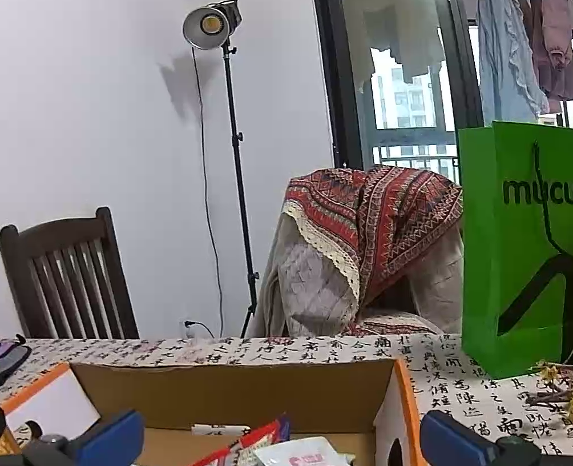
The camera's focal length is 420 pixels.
- Which one is less deep in the scene, the spot at (138, 21) or the spot at (63, 176)?
- Pretty sure it's the spot at (63, 176).
- Check whether the spot at (93, 78) lies at a greater depth than the spot at (190, 273).
- nope
- Could you tell me how far apart the spot at (63, 176) and the spot at (569, 101) really are, in m?
- Around 3.68 m.
- Who's farther from the camera here, the spot at (152, 233) or the spot at (28, 136)?
- The spot at (152, 233).
